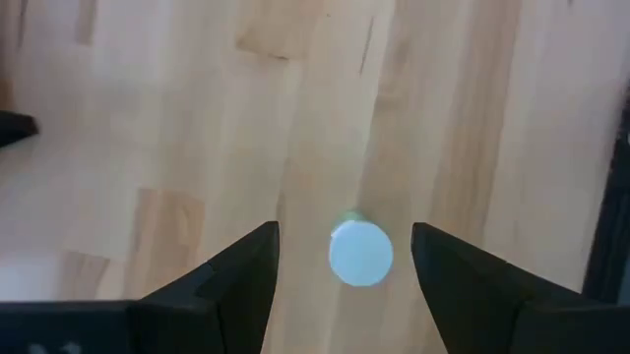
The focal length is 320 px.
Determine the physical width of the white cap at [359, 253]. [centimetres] 2.8 centimetres.
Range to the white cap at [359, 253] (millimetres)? 131 millimetres.
